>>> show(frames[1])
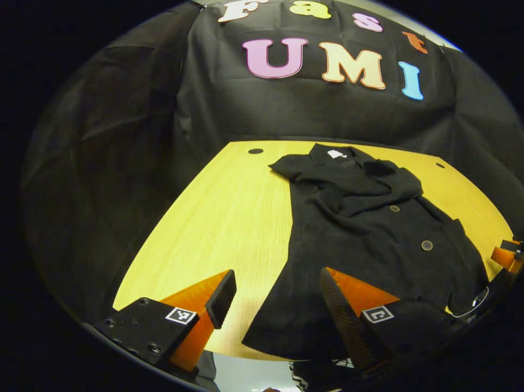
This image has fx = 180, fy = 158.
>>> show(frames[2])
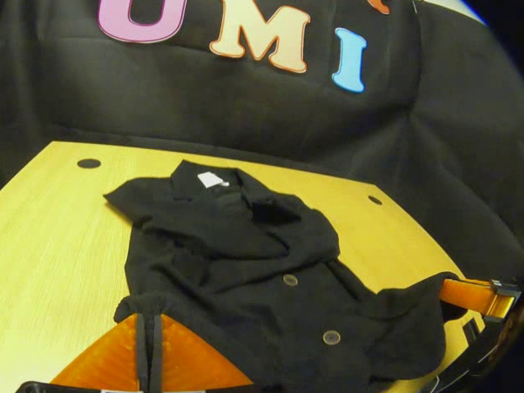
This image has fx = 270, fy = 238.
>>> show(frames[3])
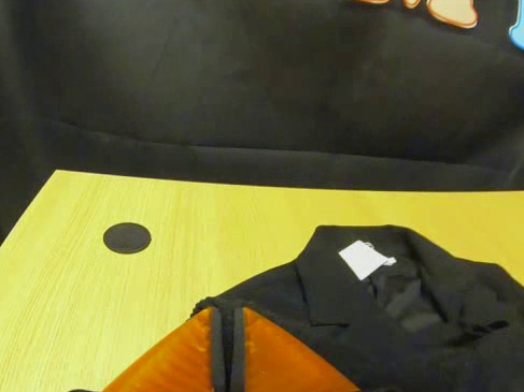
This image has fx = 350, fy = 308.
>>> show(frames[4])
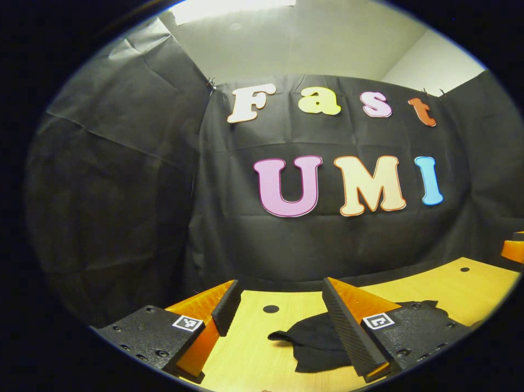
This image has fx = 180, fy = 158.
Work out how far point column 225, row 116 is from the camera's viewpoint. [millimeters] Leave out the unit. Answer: 872
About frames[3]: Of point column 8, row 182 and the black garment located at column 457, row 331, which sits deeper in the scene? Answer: point column 8, row 182
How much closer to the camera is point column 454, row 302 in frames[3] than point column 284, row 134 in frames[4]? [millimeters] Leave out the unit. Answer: 478
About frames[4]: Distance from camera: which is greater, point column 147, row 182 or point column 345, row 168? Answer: point column 345, row 168
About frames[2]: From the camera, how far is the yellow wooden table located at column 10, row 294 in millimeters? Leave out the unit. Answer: 156
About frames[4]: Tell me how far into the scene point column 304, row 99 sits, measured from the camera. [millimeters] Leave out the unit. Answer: 770
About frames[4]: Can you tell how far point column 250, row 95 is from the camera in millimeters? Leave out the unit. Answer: 849
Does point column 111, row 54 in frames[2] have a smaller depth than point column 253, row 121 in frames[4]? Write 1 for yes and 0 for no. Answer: 1
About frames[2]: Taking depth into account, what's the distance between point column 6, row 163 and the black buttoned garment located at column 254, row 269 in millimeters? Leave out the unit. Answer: 874
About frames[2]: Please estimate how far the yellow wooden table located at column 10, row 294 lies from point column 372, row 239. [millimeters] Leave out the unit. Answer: 612
